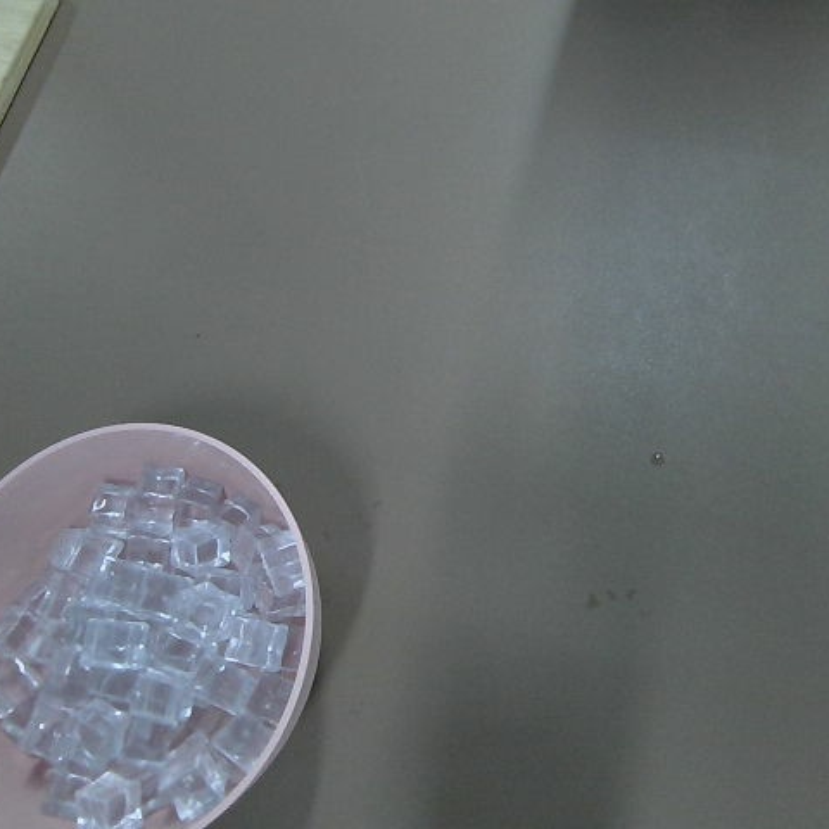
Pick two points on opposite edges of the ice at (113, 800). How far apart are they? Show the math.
Actual span ~ 2.9 cm
Endpoints: (76, 800), (139, 800)
Apparent span = 139 - 76 = 63 px
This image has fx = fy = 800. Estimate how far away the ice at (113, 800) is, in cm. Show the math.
Depth = focal length * actual span / apparent span = 800 * 2.9 / 63 = 36.8 cm
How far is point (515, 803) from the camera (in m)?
0.404
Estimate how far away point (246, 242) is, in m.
0.547
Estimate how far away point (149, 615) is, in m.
0.399
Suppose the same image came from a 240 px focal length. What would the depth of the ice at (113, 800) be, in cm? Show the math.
Depth = focal length * actual span / apparent span = 240 * 2.9 / 63 = 11.0 cm
